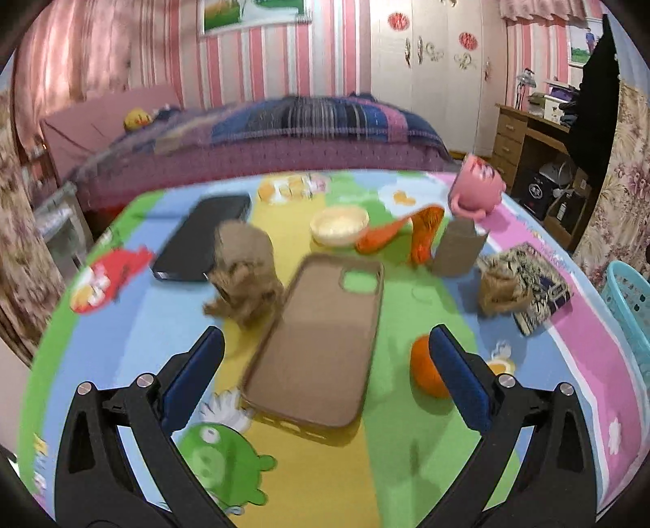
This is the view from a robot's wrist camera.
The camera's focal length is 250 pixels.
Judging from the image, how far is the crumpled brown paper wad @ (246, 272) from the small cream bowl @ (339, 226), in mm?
Around 125mm.
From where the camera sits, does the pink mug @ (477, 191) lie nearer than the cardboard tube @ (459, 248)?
No.
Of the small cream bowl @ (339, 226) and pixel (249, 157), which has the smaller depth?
The small cream bowl @ (339, 226).
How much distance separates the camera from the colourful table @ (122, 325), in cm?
Around 17.2cm.
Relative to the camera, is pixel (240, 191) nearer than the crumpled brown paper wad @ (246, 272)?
No.
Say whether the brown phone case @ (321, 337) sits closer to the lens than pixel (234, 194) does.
Yes.
